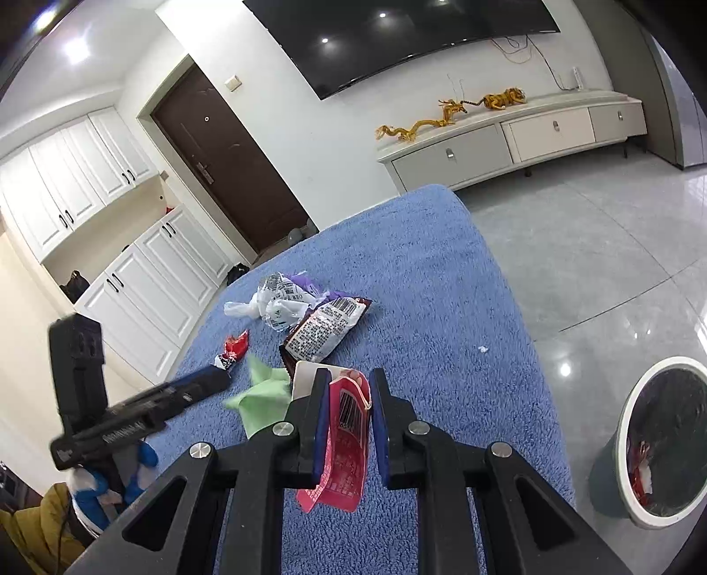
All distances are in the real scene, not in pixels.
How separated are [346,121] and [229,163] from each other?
4.286ft

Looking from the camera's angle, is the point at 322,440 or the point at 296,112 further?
the point at 296,112

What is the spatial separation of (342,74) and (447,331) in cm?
142.9

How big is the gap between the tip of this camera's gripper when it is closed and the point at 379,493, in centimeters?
8.7

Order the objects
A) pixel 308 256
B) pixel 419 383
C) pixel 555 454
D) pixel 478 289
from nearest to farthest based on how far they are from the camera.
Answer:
pixel 555 454 < pixel 419 383 < pixel 478 289 < pixel 308 256

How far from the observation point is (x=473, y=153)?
102.6cm

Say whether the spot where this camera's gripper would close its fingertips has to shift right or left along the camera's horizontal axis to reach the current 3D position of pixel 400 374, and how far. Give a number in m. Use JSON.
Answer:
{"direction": "right", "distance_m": 0.039}

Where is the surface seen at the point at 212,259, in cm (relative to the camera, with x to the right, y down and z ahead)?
(-123.9, -44.1, 222.1)

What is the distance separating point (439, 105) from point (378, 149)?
0.435 m

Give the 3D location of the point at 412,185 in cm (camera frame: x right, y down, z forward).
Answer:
(30.2, -58.7, 118.1)

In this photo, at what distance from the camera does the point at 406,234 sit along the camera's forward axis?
35.6cm

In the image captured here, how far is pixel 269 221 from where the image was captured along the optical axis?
236.3 centimetres

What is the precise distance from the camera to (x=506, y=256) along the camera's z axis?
0.857 meters

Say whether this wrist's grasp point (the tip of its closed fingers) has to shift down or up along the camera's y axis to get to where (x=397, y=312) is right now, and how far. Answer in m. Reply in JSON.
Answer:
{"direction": "up", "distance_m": 0.032}

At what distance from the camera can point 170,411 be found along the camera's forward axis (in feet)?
0.469

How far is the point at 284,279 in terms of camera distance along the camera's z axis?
33.1 centimetres

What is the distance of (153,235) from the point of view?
167.4 centimetres

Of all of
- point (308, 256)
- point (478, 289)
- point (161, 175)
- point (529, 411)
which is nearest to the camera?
point (529, 411)

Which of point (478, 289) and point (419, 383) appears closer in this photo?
point (419, 383)

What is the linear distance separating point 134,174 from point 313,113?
64.74 inches

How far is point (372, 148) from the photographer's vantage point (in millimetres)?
1327

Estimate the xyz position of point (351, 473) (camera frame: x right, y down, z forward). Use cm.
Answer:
(0.1, 7.3, 10.4)

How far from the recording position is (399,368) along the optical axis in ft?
0.701

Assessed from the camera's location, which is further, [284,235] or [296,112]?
[284,235]

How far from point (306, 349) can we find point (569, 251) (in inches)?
37.47

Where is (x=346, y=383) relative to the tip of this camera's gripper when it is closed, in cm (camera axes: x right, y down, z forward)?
(-0.2, -0.3, -1.3)

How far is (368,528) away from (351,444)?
0.085 metres
